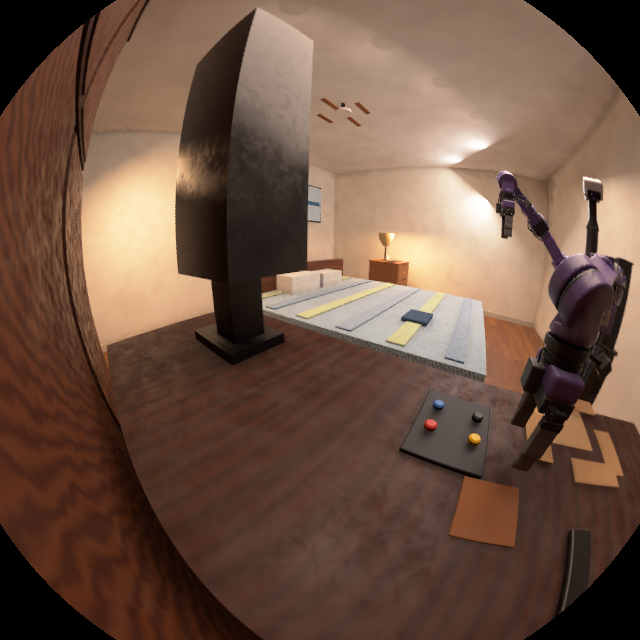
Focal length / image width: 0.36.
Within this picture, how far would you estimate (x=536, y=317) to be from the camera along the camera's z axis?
2.806m

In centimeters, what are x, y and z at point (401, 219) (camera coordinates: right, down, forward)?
(161.9, -199.7, 404.6)

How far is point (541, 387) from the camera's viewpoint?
0.170 meters

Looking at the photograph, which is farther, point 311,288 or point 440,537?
point 311,288

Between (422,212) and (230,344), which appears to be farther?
(422,212)

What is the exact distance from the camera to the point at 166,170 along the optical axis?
2005 mm

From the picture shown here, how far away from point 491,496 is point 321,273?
8.080 feet

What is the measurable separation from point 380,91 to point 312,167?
2869 millimetres

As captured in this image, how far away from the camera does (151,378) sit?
43.1 cm

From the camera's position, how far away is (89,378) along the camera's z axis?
0.376 m

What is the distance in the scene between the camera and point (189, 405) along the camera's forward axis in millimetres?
369

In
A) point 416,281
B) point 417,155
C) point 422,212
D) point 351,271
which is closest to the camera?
point 417,155

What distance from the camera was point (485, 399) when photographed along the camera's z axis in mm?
380

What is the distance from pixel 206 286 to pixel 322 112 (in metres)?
2.794

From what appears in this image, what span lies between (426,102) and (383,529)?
2.961 meters

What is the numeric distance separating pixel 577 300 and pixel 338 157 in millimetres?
4510

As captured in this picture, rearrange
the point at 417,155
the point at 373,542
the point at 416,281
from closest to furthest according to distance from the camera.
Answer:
the point at 373,542
the point at 417,155
the point at 416,281

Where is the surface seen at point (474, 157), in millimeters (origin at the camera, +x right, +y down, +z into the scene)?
(2452, -2579, 2383)

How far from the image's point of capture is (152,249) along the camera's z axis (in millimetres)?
2220

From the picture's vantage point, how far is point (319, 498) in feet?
0.733

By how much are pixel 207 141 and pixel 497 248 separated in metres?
4.418

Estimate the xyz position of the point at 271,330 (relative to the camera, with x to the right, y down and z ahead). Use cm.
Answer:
(-14.2, 3.1, 65.7)
